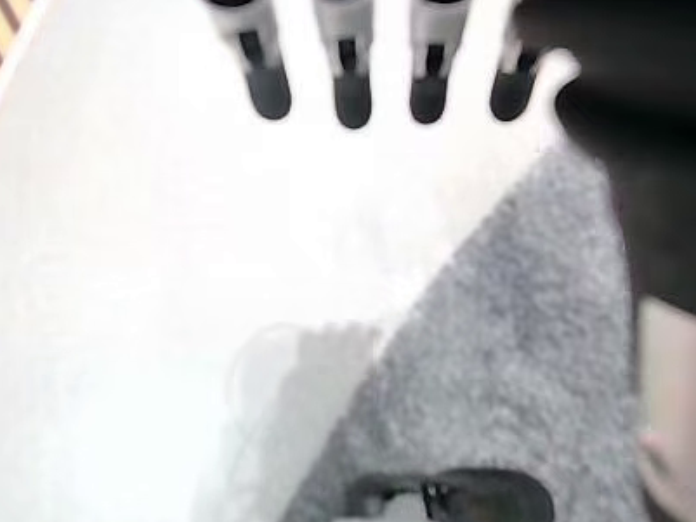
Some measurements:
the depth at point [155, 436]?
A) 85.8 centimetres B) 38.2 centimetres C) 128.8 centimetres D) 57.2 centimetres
D
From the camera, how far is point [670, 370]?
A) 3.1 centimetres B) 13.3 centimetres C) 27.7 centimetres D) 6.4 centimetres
D
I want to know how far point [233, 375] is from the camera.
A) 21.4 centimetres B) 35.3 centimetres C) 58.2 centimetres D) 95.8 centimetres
C
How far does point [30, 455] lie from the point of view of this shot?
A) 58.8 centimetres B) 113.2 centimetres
A
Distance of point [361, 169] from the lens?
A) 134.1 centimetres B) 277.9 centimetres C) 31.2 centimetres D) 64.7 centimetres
D
